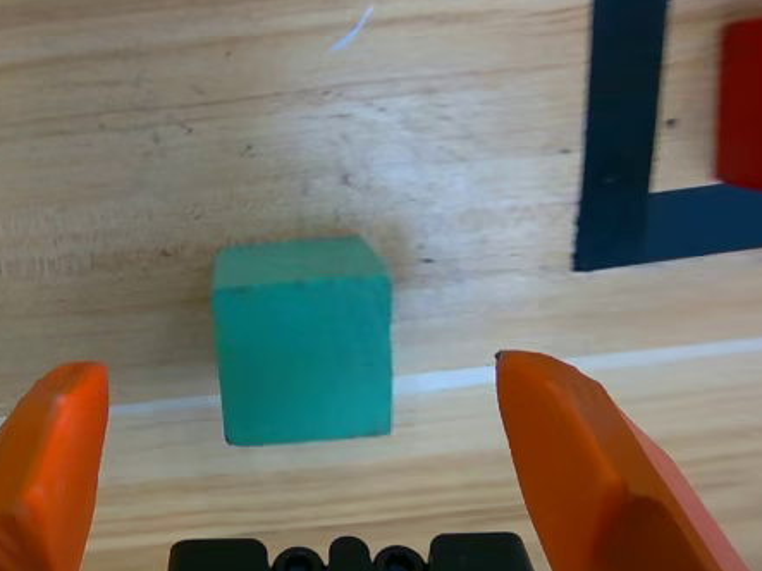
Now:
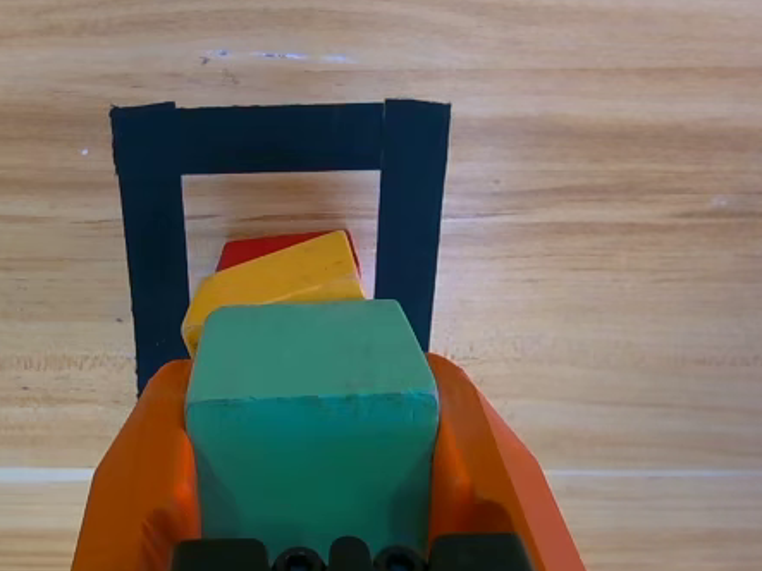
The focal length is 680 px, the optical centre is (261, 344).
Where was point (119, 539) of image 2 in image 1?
on the gripper
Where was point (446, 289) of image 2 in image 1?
out of view
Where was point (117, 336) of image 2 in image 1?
[559, 174]
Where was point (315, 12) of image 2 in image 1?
out of view
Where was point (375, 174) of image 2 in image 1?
out of view
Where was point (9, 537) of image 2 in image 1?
[376, 474]
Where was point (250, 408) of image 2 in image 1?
moved
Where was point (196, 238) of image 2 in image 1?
[682, 23]
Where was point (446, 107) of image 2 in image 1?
out of view
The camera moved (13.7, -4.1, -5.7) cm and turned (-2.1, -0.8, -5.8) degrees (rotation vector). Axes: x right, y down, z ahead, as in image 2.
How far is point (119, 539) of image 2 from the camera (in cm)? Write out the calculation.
Match in image 1: it moves with the camera, so can't triangulate
Estimated depth ≈ 9.1 cm
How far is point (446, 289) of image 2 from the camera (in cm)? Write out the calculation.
Match in image 1: out of view, so can't triangulate
Estimated depth ≈ 22.4 cm
